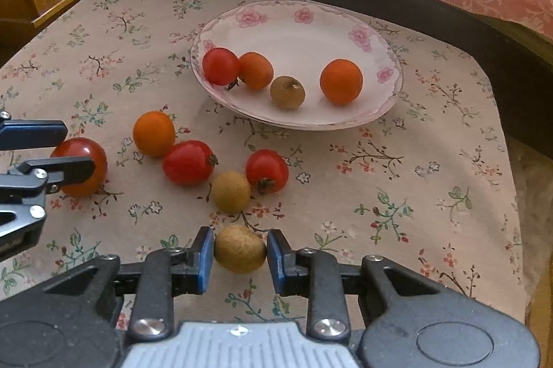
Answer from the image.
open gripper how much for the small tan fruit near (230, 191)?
0.025m

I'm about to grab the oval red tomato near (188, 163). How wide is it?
0.031m

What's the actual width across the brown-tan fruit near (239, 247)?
0.025m

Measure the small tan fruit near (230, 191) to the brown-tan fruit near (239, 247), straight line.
0.055m

